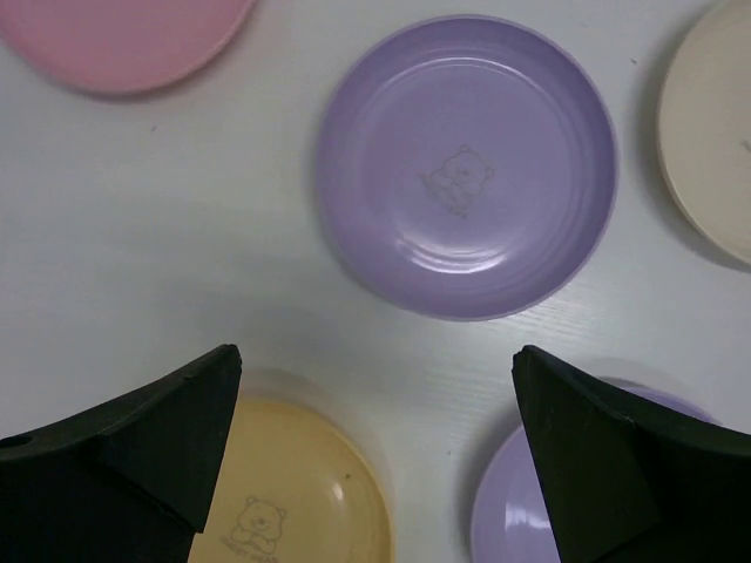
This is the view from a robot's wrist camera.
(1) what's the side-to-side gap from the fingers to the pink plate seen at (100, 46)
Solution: About 193 mm left.
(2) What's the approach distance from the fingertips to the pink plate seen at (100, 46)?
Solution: Estimated 256 mm.
